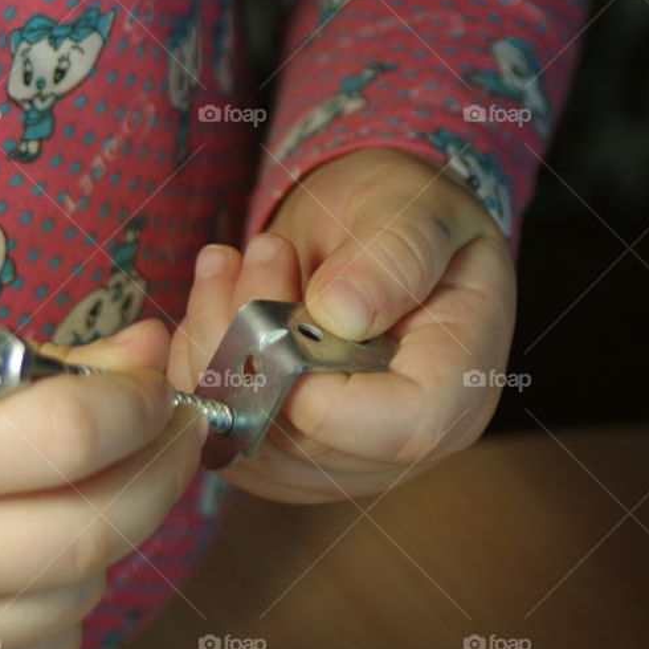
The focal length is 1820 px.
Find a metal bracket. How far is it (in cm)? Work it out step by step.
Location: (273, 370)
Endpoints: (204, 447), (384, 335)
Size in the image = sqrt((384 - 204)^2 + (447 - 335)^2) = 212 px
True size: about 3.8 cm
Distance = focal length * true size / size in the image = 1820 * 3.8 / 212 = 32.6 cm
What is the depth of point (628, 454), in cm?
43.5
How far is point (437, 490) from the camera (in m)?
0.419
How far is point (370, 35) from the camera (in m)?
0.419
